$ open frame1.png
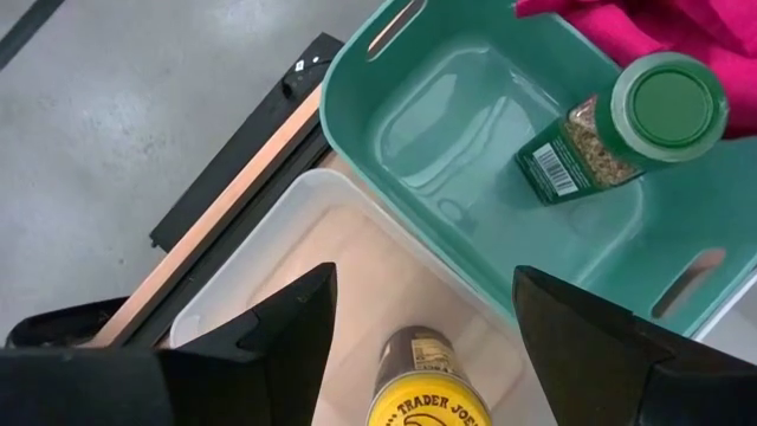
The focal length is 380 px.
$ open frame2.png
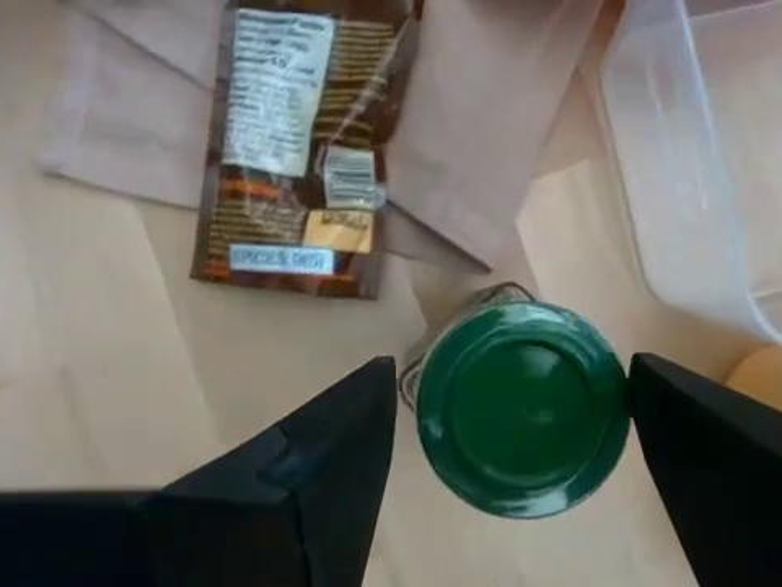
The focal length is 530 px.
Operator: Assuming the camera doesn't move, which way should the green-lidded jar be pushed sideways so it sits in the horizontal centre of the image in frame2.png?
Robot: left
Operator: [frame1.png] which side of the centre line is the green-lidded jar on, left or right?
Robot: right
